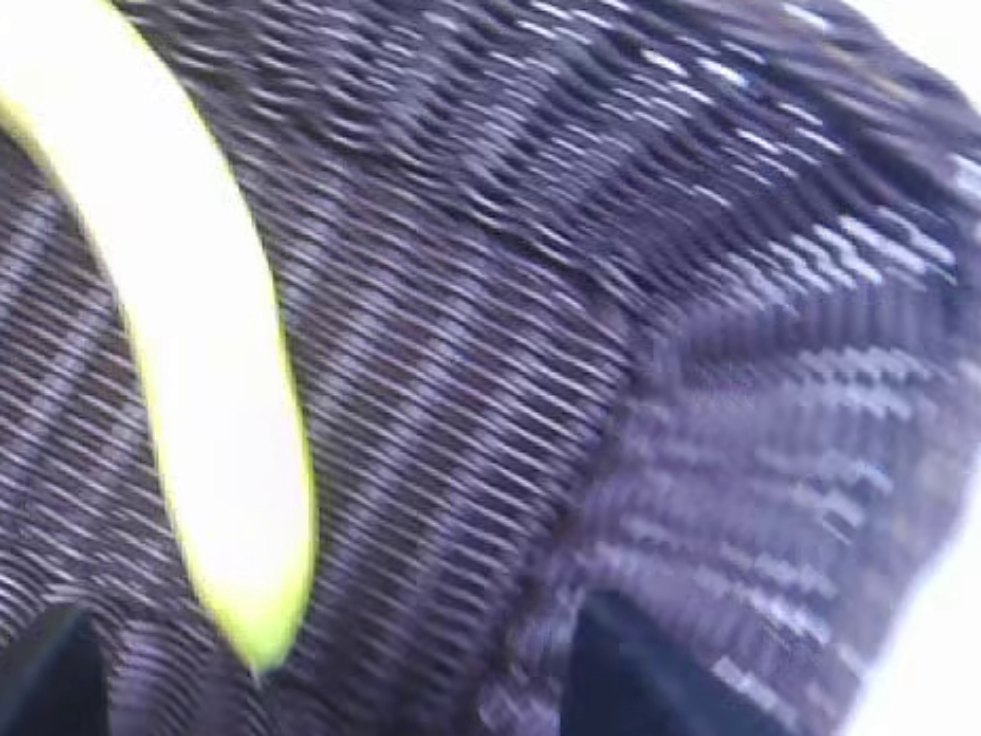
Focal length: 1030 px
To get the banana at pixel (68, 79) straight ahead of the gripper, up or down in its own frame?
Up.

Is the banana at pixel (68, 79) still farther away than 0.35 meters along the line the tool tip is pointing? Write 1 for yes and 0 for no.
0

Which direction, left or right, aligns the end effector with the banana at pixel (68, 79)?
Left.

